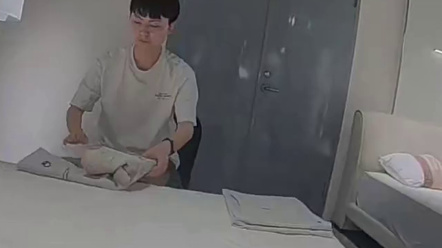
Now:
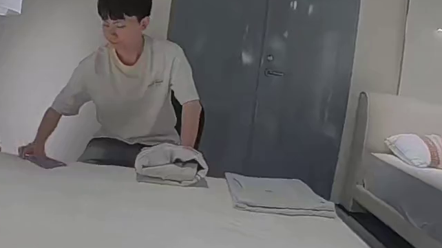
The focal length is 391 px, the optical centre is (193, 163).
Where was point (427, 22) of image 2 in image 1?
[424, 42]
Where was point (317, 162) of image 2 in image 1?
[311, 179]
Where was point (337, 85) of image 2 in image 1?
[332, 102]
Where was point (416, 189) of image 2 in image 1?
[409, 208]
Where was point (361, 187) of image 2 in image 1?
[354, 206]
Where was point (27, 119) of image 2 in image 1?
[23, 127]
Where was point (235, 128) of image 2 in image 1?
[230, 143]
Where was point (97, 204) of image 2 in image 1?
[96, 218]
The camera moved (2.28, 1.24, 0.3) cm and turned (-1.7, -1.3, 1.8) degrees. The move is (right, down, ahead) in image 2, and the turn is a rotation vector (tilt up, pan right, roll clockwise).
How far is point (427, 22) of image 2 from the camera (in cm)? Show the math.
Match in image 1: (424, 42)
Lens distortion: too large to triangulate
Depth by eye ≈ 272.0 cm
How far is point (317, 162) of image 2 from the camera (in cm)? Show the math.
Match in image 1: (311, 179)
Lens distortion: small
Corrected for the turn = (311, 179) rotated by (1.7, 1.3, -1.8) degrees = (321, 164)
Parallax in x = 321 − 317 = 4 px, too small to triangulate
Depth by eye ≈ 299.6 cm
